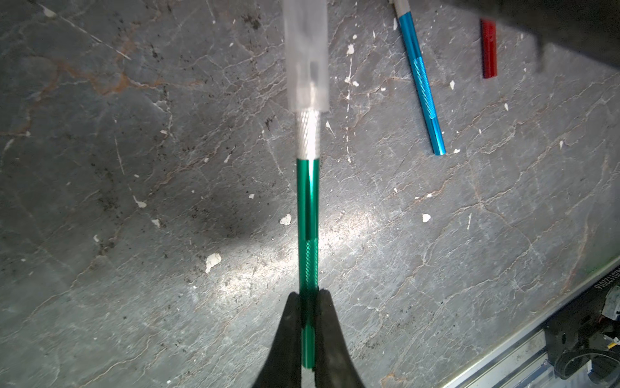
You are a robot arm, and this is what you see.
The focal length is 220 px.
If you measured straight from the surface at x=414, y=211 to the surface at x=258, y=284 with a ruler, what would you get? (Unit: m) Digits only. 0.127
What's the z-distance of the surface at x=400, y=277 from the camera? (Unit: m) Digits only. 0.176
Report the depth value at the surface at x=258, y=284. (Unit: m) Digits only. 0.146
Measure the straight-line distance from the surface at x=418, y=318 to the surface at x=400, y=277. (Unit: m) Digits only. 0.043
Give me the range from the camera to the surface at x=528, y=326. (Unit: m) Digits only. 0.226
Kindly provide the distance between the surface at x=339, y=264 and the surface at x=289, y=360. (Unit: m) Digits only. 0.103
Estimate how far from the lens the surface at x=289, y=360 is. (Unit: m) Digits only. 0.061
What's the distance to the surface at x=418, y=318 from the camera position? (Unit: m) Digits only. 0.186
